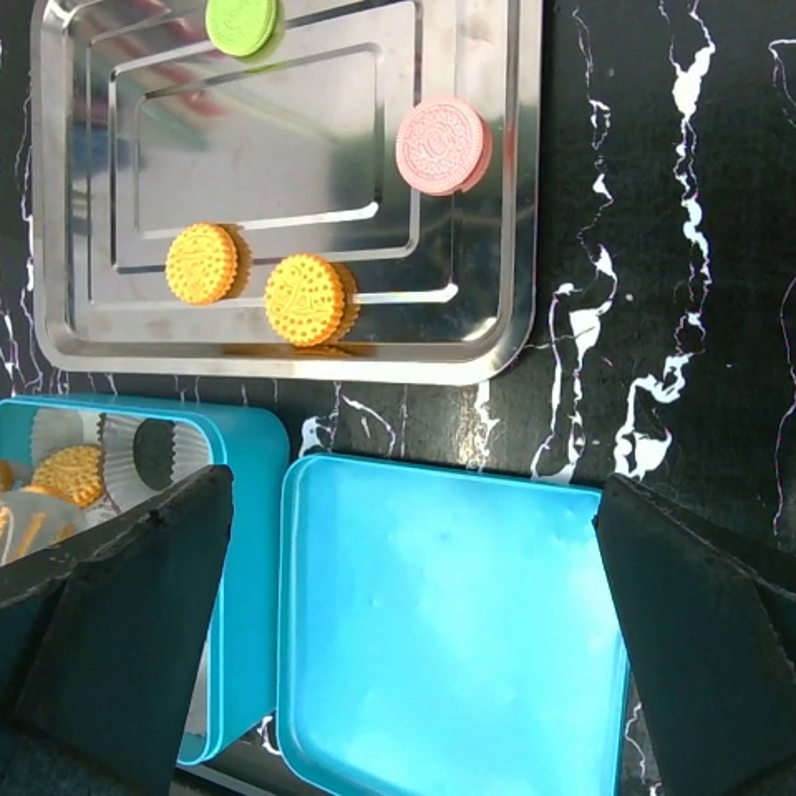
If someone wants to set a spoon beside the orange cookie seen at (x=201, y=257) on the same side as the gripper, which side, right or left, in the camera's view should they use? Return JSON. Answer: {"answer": "right"}
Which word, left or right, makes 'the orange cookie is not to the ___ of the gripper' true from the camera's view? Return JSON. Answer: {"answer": "right"}
